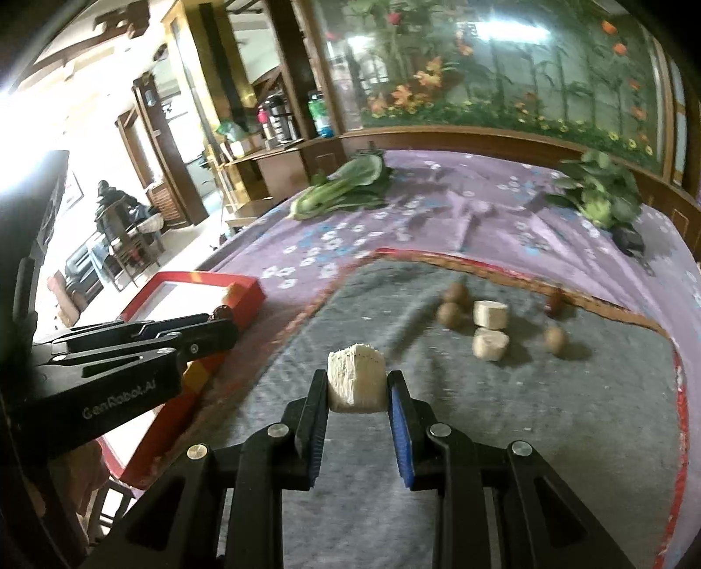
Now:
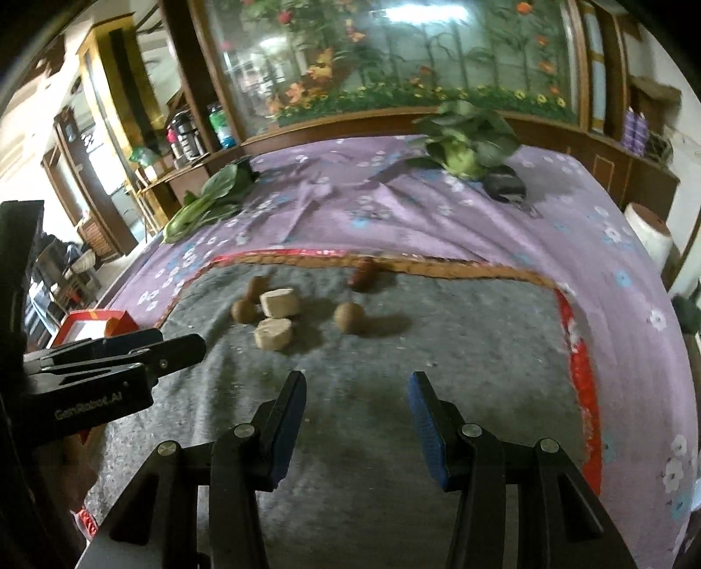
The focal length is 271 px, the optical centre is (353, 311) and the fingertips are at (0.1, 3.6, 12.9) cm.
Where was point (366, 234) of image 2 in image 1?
[537, 263]
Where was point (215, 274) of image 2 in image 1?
[391, 266]
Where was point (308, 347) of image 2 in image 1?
[518, 362]
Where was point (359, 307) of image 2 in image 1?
[565, 333]
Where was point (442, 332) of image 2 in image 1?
[610, 364]
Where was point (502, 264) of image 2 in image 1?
[640, 314]
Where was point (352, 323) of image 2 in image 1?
[562, 347]
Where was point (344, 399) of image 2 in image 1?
[554, 411]
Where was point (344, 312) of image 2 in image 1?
[557, 336]
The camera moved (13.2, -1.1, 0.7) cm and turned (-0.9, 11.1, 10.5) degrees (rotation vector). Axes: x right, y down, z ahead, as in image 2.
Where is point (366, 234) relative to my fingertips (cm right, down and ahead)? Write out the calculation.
Match in image 1: (537, 263)
Lens distortion: too large to triangulate
Depth by eye ≈ 27.6 cm
Right of the camera ≈ 1.3 cm
Down from the camera ≈ -8.0 cm
Offset = (right, down, depth) - fingertips = (1.3, -8.0, 27.6) - (0.1, 3.6, 12.9) = (1.2, -11.6, 14.7) cm
Between the fingers? no
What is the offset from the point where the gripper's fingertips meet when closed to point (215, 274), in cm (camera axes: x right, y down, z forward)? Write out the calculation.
Match in image 1: (391, 266)
Lens distortion: too large to triangulate
Depth by eye ≈ 27.8 cm
Right of the camera ≈ -15.8 cm
Down from the camera ≈ -4.2 cm
Offset = (right, down, depth) - fingertips = (-15.8, -4.2, 27.8) - (0.1, 3.6, 12.9) = (-15.9, -7.8, 14.9) cm
Between the fingers? no
